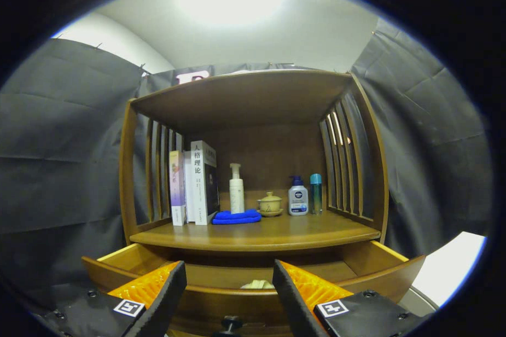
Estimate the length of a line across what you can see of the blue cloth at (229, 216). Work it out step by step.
Actual size ≈ 13.2 cm
Edge pixels: (213, 218), (260, 215)
Apparent size = √((260 - 213)² + (218 - 215)²) = 47 px
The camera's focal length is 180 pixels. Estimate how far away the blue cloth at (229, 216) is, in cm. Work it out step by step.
Depth = focal length × actual size / apparent size = 180 × 13.2 / 47 = 50.6 cm
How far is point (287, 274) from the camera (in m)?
0.11
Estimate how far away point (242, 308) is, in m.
0.14
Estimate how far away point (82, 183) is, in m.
0.67
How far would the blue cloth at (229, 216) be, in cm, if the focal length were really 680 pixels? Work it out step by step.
Depth = focal length × actual size / apparent size = 680 × 13.2 / 47 = 191.0 cm
